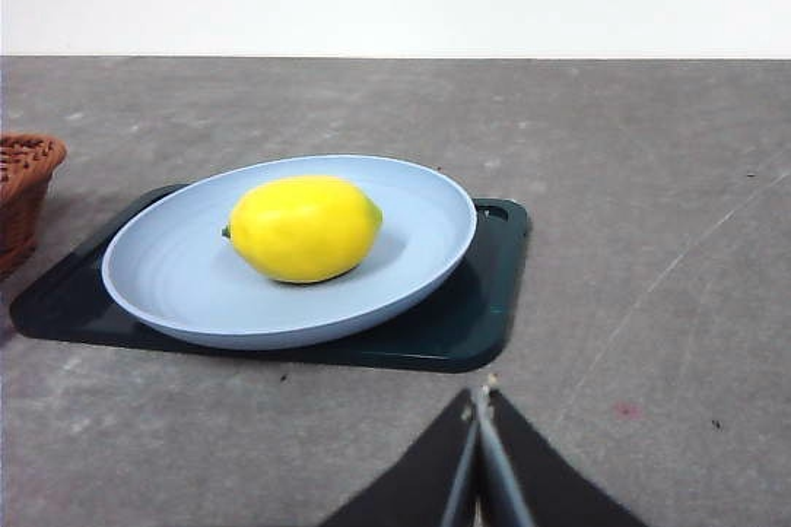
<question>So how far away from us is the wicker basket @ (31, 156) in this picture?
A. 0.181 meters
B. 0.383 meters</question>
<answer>B. 0.383 meters</answer>
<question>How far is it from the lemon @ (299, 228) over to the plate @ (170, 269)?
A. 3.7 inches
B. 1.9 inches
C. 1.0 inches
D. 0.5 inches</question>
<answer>A. 3.7 inches</answer>
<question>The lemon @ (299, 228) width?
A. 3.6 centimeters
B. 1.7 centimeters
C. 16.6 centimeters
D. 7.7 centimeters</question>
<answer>D. 7.7 centimeters</answer>
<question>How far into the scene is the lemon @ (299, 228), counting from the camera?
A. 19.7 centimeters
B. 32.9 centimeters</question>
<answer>B. 32.9 centimeters</answer>
